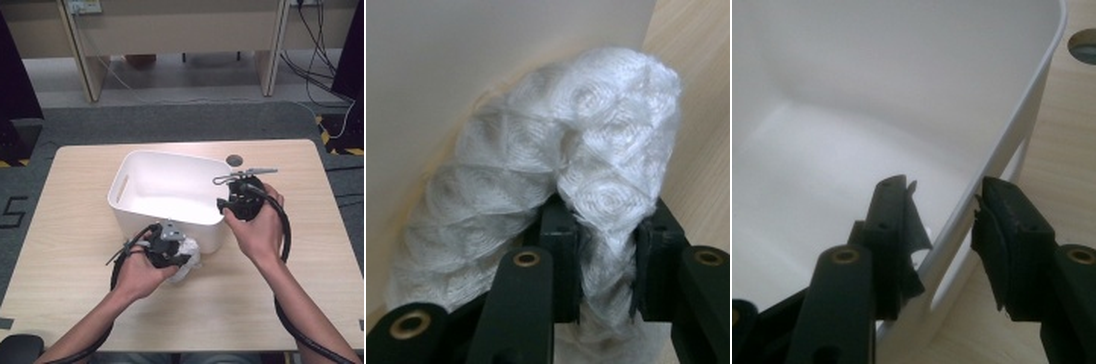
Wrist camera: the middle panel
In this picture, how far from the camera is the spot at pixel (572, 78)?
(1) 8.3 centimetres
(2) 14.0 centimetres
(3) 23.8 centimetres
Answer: 1
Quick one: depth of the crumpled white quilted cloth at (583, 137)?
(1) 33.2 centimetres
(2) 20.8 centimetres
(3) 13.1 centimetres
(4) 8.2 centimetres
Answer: 4
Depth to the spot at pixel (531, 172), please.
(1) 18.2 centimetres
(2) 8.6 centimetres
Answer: 2
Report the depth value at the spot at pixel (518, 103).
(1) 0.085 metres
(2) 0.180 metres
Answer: 1
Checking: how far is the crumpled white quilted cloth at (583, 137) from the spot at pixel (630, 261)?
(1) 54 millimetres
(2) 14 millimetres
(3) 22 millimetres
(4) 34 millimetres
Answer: 4
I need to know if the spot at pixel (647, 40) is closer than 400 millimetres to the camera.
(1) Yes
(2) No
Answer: 1
